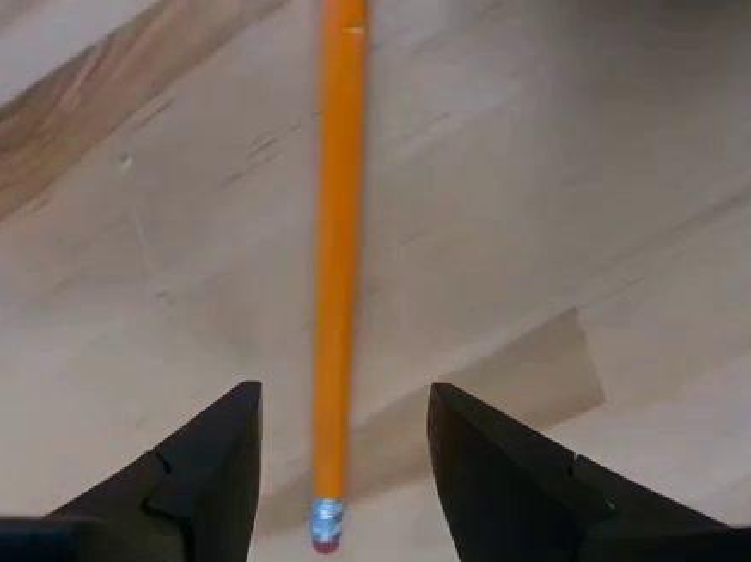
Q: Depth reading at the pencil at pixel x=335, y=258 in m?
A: ~0.112 m
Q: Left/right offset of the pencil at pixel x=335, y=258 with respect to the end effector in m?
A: Left by 0.004 m
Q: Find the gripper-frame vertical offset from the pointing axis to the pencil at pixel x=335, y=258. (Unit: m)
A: Up by 0.027 m
